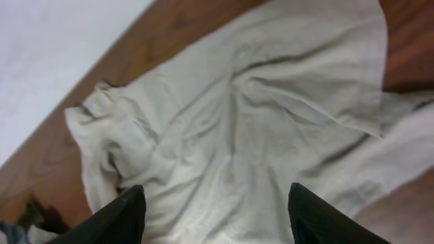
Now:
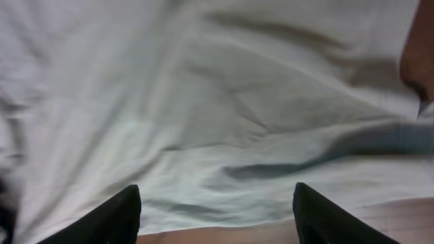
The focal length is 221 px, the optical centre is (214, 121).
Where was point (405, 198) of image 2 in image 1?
out of view
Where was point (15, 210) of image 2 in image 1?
out of view
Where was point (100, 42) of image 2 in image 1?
[183, 150]
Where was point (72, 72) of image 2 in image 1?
[160, 167]
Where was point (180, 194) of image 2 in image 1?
out of view
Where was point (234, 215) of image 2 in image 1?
out of view
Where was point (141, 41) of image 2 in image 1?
[210, 152]
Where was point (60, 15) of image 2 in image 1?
[161, 133]
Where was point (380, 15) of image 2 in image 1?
[355, 148]
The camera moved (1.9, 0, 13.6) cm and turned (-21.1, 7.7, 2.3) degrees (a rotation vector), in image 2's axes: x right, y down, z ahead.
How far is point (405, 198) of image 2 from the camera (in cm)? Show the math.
Same point in image 1: out of view, so can't triangulate
Estimated depth ≈ 20.5 cm
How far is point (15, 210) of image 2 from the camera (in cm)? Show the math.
Same point in image 1: out of view, so can't triangulate
Estimated depth ≈ 45.8 cm
